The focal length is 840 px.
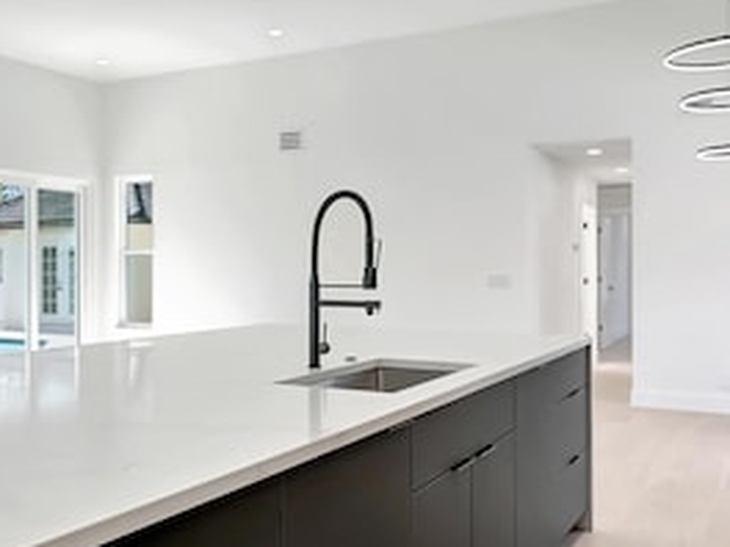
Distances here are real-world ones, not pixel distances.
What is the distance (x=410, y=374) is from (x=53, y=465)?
157cm

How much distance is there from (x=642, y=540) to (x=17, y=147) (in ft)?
22.2

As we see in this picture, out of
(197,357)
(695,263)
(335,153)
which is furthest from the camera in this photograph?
(335,153)

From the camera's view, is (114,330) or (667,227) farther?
(114,330)

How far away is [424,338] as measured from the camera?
323 centimetres

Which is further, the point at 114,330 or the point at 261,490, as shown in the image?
the point at 114,330

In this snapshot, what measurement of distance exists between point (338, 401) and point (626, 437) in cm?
423

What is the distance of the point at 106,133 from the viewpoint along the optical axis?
913 cm

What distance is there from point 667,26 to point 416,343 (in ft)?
15.0

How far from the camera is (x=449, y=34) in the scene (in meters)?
7.39

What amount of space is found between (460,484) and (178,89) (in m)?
7.26

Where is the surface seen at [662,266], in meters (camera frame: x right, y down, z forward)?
(2.29, -0.06, 6.68)

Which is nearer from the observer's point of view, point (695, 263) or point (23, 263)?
point (695, 263)

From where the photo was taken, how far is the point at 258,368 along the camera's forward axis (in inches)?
95.5

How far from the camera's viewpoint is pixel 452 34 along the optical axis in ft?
24.2

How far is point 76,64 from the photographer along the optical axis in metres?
8.23

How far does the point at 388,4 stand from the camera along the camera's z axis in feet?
21.5

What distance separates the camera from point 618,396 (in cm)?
734

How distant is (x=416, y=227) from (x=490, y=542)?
207 inches

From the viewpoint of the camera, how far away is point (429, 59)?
747 centimetres

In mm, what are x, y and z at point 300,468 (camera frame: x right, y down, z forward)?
(-116, 338, 1465)

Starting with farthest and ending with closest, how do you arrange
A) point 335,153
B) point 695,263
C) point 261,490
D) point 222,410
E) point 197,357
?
point 335,153 → point 695,263 → point 197,357 → point 222,410 → point 261,490

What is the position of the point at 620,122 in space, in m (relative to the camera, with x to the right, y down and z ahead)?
(2.00, -1.19, 6.76)
